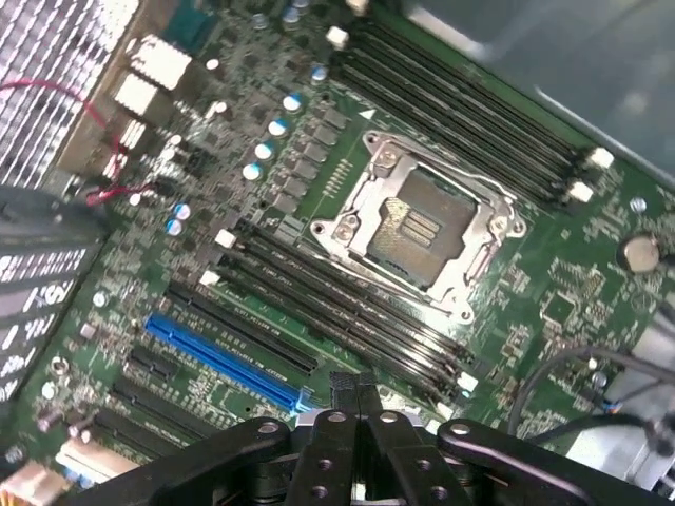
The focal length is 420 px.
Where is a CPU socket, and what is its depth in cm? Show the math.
Pixel: (420, 227)
Edges: (353, 190), (490, 262)
Size in the image = sqrt((490 - 353)^2 + (262 - 190)^2) = 155 px
Actual size: about 8.4 cm
Depth = focal length * actual size / size in the image = 420 * 8.4 / 155 = 22.8 cm
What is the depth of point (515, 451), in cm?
9.1
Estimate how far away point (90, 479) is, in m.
0.22
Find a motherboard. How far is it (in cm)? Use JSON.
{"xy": [366, 206], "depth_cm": 21.8}
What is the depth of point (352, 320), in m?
0.23
